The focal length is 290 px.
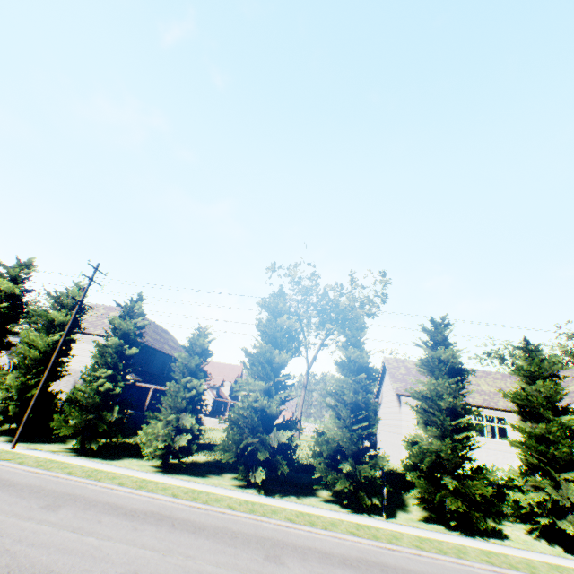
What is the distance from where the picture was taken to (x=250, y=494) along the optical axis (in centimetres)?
1504

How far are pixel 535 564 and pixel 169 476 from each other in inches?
683

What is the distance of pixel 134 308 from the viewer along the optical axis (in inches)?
858

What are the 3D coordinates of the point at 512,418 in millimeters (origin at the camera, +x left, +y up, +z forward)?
(-20091, -11703, 25562)

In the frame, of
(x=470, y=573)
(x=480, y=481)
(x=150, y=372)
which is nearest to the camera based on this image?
(x=470, y=573)

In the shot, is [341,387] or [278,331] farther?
[278,331]

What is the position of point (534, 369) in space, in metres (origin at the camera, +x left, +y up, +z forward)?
(-15.09, -5.05, 17.47)

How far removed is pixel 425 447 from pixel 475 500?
360cm

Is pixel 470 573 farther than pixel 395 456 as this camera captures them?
No

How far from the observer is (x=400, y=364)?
31953 mm

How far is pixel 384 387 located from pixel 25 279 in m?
37.0

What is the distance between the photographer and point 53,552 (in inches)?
298

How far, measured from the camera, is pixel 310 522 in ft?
41.0

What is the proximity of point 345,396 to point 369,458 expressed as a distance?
3.66 meters

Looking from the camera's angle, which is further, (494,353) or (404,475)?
(494,353)

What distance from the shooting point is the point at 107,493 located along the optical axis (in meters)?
12.3

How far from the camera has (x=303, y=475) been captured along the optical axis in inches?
794

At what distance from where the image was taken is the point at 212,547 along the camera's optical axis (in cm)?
921

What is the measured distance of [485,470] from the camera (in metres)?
15.7

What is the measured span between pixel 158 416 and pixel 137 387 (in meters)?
12.9

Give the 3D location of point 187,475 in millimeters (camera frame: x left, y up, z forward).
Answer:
(5870, -11183, 17000)

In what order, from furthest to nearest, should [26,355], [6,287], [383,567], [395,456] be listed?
[395,456]
[6,287]
[26,355]
[383,567]

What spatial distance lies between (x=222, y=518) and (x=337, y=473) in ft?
24.3
